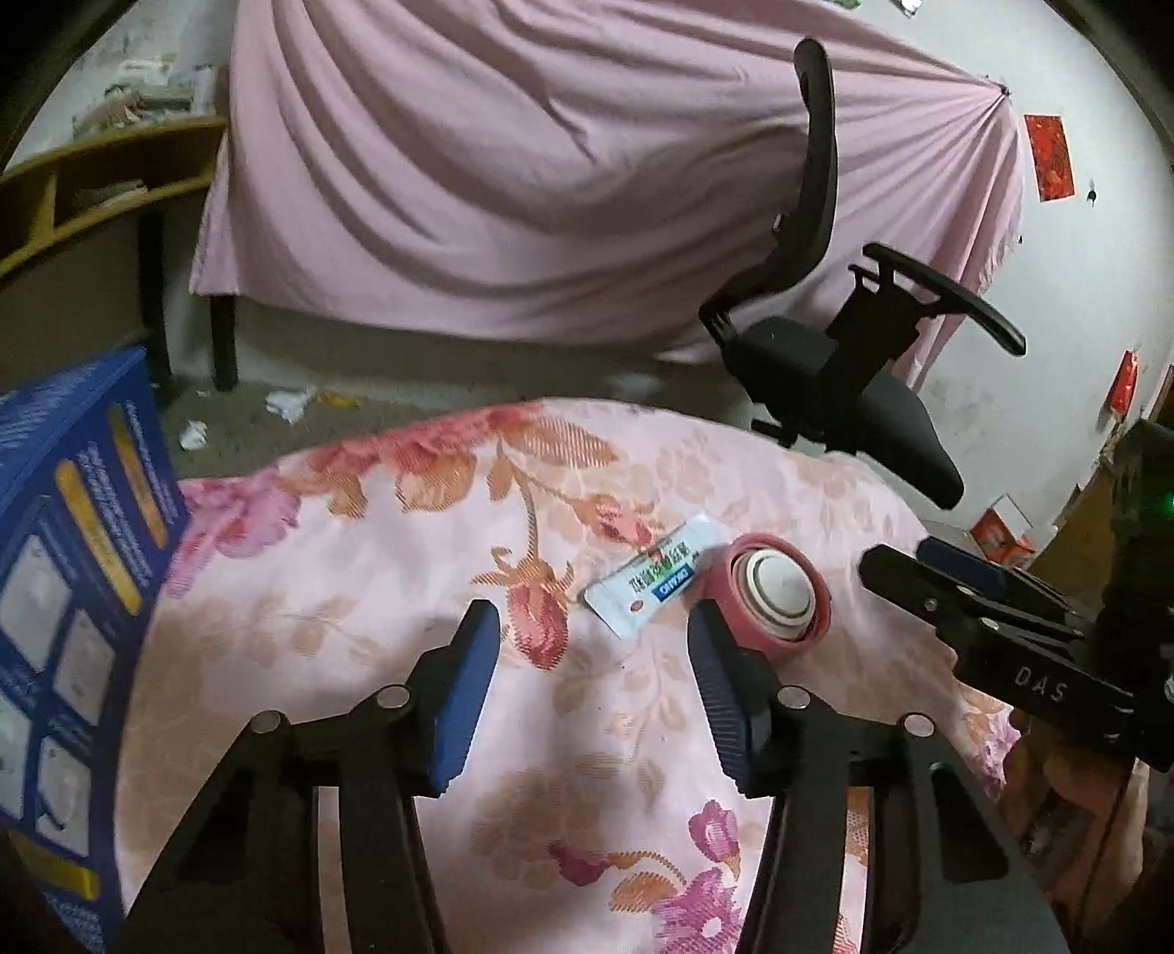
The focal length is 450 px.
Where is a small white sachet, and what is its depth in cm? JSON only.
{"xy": [646, 584], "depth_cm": 17.1}
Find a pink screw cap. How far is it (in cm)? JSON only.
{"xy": [771, 599], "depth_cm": 16.6}
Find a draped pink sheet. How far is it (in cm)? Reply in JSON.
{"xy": [551, 162], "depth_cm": 66.5}
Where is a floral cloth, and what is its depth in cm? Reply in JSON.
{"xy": [412, 588], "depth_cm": 13.7}
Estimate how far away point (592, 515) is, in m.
0.187
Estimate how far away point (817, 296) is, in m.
0.900
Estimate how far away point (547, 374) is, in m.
1.034
